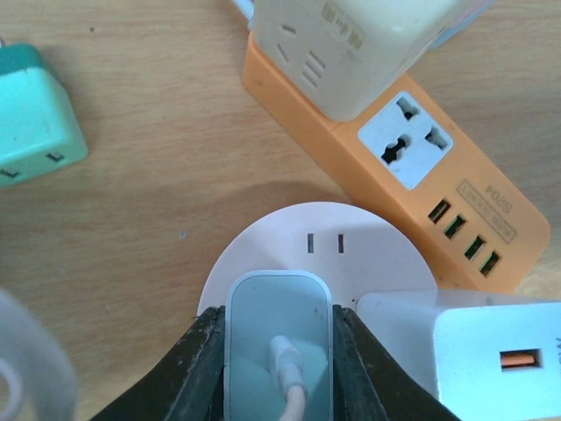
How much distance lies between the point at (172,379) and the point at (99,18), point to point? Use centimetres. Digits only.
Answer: 17.5
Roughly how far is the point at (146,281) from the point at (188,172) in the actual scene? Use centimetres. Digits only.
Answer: 5.3
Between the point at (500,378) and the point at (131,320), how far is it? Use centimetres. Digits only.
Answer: 13.4
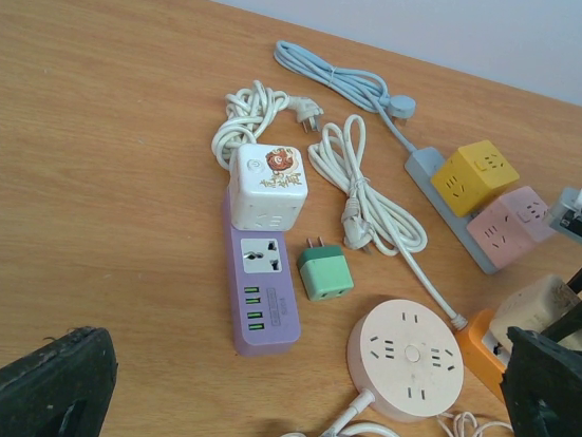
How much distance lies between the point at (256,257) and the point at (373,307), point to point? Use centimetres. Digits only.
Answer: 13.0
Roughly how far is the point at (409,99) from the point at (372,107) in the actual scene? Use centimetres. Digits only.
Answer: 5.1
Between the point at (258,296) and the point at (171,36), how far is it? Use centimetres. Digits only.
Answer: 38.6
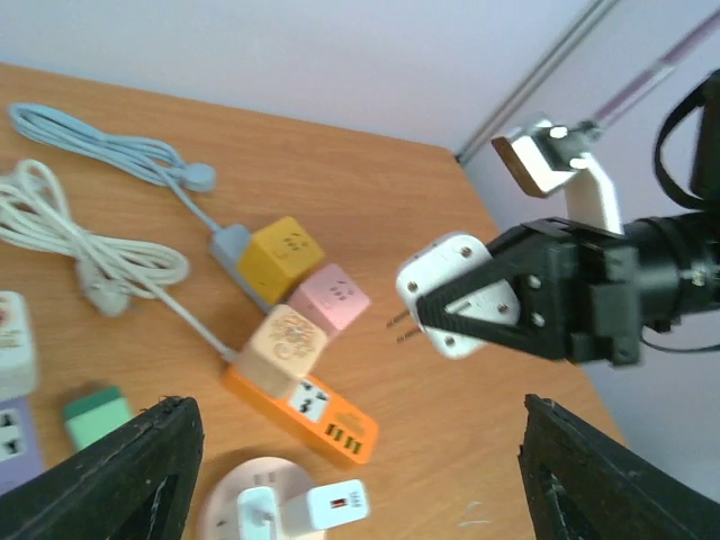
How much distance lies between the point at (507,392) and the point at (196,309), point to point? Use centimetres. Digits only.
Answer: 43.2
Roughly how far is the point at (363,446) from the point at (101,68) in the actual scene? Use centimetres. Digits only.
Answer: 55.4
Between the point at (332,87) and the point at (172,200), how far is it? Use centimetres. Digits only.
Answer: 34.1
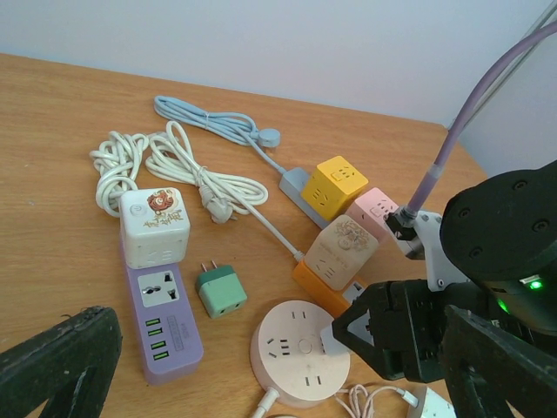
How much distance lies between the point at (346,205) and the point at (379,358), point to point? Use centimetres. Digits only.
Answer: 24.5
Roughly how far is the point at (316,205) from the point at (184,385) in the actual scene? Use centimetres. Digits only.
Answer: 27.7
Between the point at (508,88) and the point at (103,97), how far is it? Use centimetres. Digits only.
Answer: 90.9
